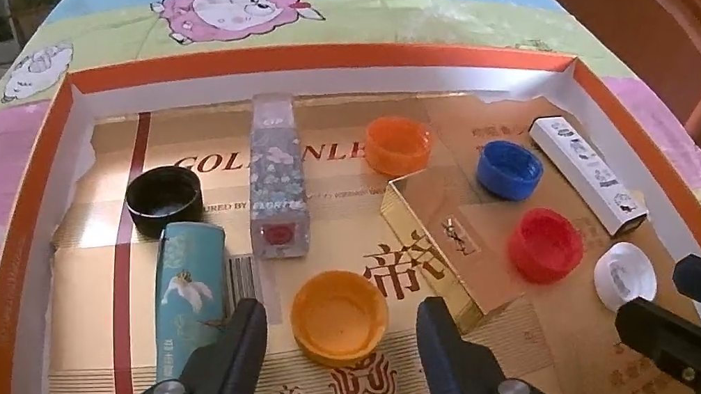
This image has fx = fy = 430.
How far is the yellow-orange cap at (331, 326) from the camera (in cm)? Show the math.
True size ~ 3.1 cm
Edge pixels: (312, 361), (361, 275)
Size in pixels = sqrt((361 - 312)**2 + (361 - 275)**2) = 99 px
Depth = focal length * true size / size in pixels = 430 * 3.1 / 99 = 13.5 cm
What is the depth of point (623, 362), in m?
0.138
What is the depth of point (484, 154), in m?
0.183
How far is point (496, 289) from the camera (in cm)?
13.2
